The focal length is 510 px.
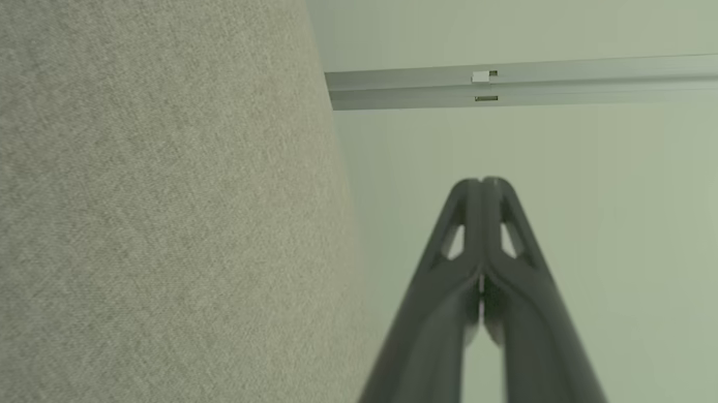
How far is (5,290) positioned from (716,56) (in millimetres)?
756

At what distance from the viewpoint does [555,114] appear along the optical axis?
0.696 meters

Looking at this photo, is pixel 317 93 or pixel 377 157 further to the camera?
pixel 377 157

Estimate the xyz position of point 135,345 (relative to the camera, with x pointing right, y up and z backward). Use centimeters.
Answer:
(-8.1, -5.3, -21.0)

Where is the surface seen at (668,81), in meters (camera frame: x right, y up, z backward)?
(0.430, 0.167, -0.633)

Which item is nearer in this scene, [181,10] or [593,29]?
[181,10]

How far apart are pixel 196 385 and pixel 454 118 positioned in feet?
1.872

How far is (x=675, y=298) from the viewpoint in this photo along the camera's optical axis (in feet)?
2.741

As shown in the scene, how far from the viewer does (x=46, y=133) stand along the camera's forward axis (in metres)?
0.173

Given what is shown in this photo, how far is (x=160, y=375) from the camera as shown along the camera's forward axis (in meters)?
0.223

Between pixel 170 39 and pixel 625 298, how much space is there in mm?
877

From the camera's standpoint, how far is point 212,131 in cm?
25.6

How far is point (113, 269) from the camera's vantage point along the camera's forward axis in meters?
0.199

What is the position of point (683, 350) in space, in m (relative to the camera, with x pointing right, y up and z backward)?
(0.623, -0.296, -0.895)

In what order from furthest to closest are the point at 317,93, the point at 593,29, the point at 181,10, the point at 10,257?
1. the point at 593,29
2. the point at 317,93
3. the point at 181,10
4. the point at 10,257

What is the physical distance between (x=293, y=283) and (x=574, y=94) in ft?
1.700

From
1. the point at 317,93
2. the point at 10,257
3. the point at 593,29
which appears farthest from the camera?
the point at 593,29

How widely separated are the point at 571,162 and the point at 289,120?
0.537m

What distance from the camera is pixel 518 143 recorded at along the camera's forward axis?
28.87 inches

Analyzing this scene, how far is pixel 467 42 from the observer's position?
0.672 metres

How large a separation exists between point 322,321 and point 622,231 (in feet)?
2.000

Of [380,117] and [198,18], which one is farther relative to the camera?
[380,117]

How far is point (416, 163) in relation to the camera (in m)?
0.792
